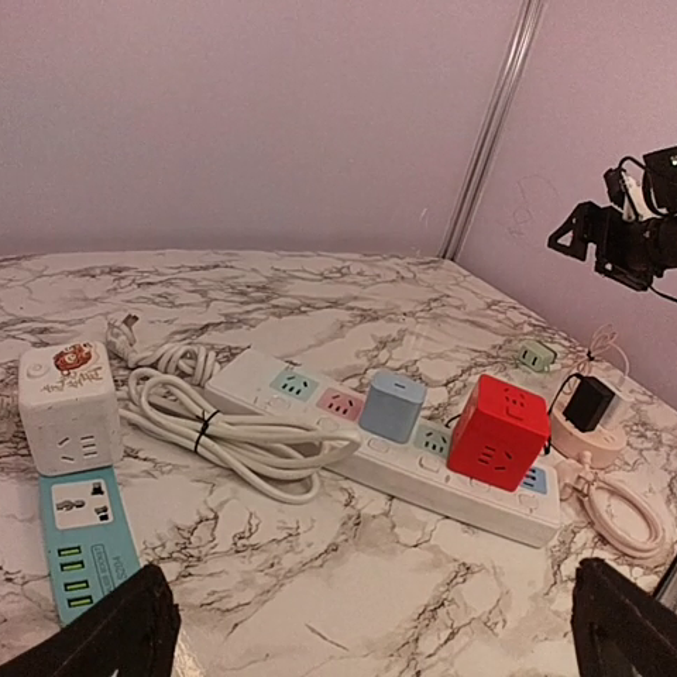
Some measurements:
Measure the straight-line distance from the red cube adapter at (502, 430) to the white power strip at (257, 384). Report lengths in cm. Digits only.
19.5
Jaw opening for the light blue plug at (395, 398), in cm? Digits only.
4.2
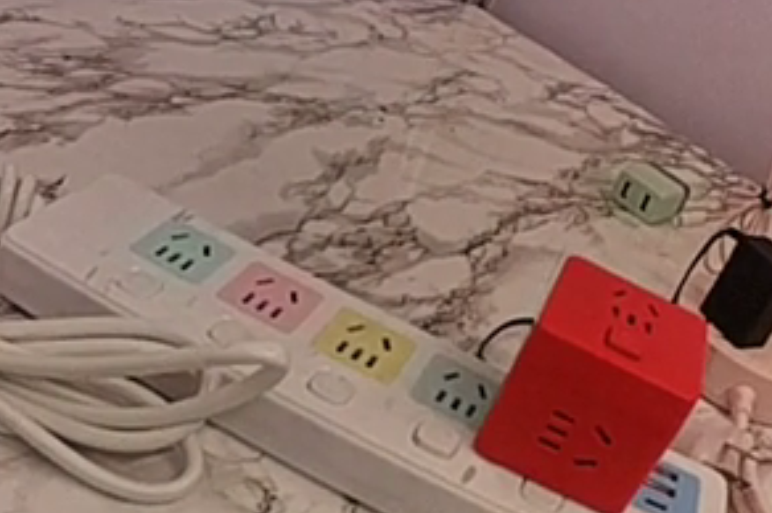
Measure the straight-line distance from the red cube adapter at (598, 395) to the white power strip at (374, 413). Report lengths in cm. Digits only.
8.0
Jaw opening for the red cube adapter, in cm? Digits only.
5.8
